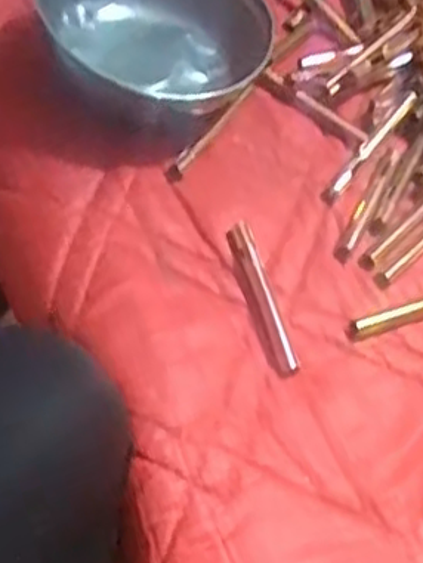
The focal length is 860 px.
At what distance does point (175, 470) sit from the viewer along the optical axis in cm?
39.5

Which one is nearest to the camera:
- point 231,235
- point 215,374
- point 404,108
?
point 215,374

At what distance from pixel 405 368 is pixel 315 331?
0.050 metres

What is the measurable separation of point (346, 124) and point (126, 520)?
0.287 m

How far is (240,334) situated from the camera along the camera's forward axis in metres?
0.449

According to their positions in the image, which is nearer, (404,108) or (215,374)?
(215,374)

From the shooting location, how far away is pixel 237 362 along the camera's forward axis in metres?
0.437

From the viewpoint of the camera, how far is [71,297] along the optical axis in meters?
0.440

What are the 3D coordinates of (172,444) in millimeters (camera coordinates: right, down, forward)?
(-18, 76, 399)

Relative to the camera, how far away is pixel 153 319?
43.7cm

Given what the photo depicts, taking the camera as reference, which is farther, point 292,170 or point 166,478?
point 292,170

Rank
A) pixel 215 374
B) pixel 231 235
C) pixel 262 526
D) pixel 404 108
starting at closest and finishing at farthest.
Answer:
pixel 262 526, pixel 215 374, pixel 231 235, pixel 404 108

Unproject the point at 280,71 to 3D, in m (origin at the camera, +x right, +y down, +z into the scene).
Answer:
(0.042, -0.130, 0.547)

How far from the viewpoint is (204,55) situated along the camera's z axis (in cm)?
55.5

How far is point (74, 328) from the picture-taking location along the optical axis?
0.434 m

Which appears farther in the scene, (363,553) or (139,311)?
(139,311)

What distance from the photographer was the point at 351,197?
50.7 centimetres

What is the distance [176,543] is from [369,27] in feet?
1.159

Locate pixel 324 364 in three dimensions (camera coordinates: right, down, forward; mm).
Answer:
(58, 43, 446)

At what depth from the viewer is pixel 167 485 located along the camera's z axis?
0.391 metres

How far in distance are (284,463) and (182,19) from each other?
291 millimetres

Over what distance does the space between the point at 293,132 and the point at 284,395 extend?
179 mm

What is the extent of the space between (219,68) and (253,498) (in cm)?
27.6
